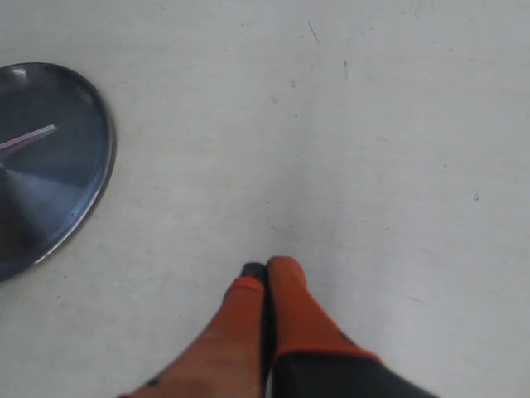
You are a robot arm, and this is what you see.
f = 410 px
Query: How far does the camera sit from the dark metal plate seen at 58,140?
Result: 45.5cm
